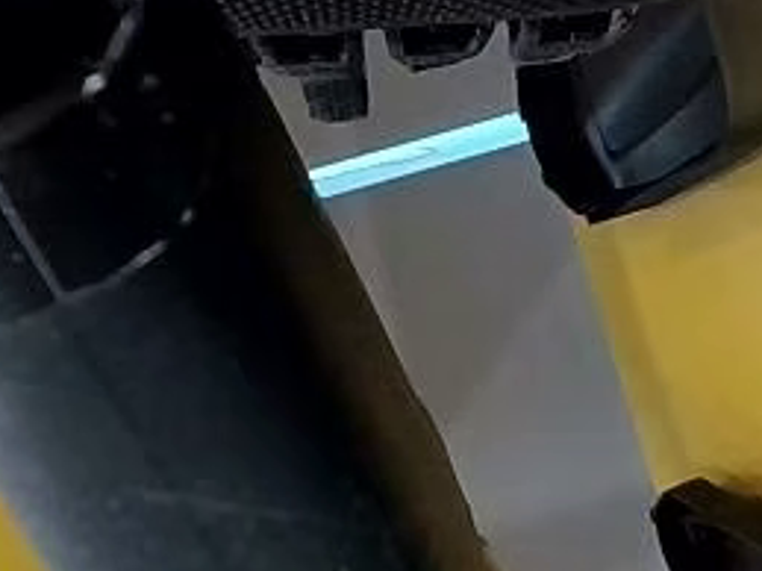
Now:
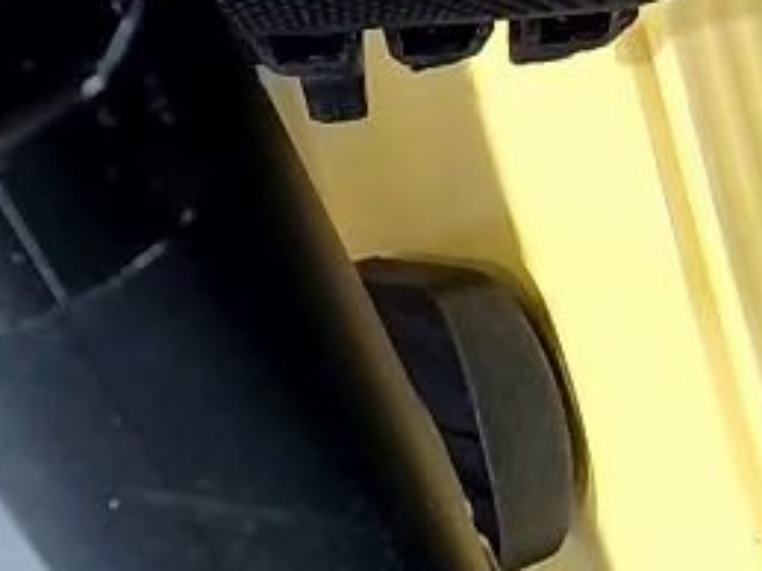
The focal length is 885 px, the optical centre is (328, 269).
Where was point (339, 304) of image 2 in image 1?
on the gripper
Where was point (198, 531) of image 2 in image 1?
on the gripper
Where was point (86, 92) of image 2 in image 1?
on the gripper
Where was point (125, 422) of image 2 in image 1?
on the gripper
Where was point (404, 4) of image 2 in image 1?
on the gripper
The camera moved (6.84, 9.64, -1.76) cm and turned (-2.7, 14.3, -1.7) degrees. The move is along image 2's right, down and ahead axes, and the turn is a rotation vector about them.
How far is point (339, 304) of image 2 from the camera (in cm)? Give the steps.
In image 1: it moves with the camera, so can't triangulate
Depth ≈ 7.1 cm
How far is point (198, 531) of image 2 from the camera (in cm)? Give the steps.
In image 1: it moves with the camera, so can't triangulate
Depth ≈ 6.7 cm
